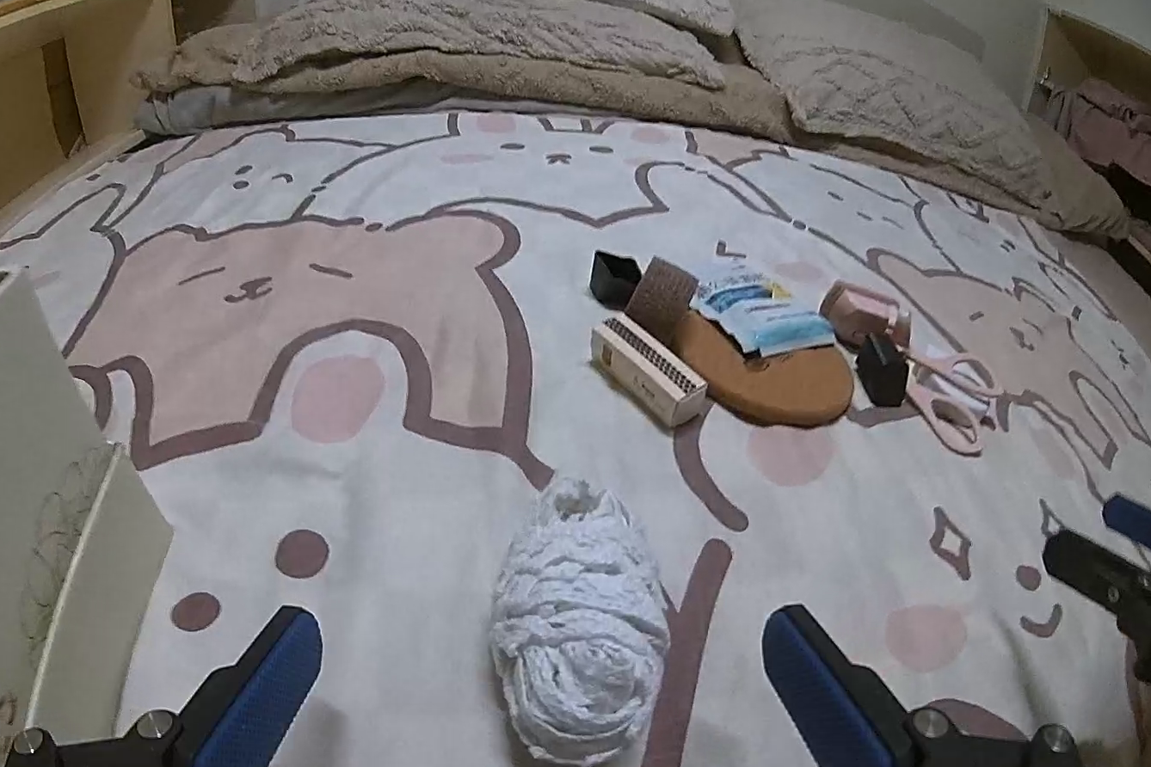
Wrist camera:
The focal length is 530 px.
How wide should I open the fingers to get around the yarn ball?
Options: 3cm | 4cm
4cm

